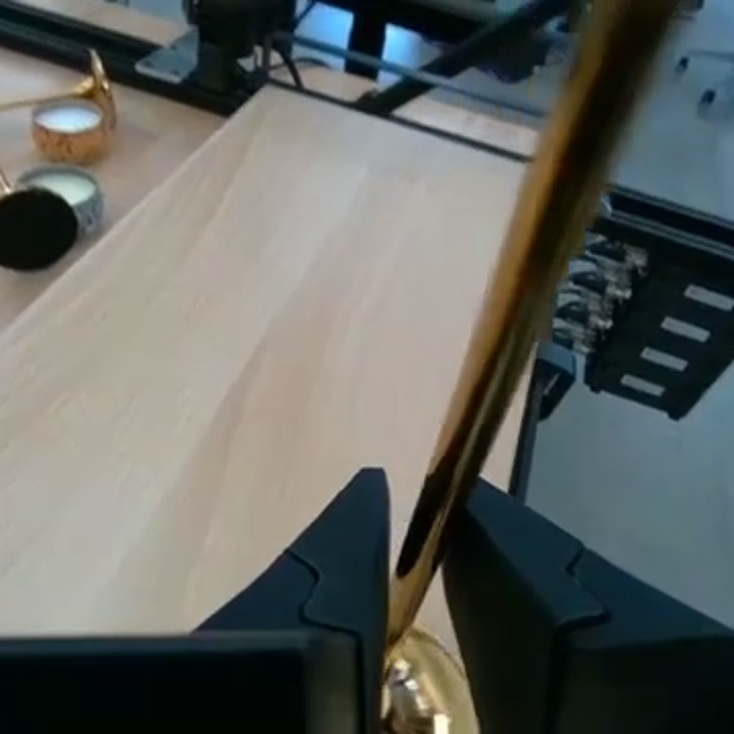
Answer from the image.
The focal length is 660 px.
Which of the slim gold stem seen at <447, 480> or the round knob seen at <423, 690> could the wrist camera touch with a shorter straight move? the slim gold stem
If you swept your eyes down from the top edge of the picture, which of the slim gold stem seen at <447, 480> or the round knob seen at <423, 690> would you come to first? the slim gold stem
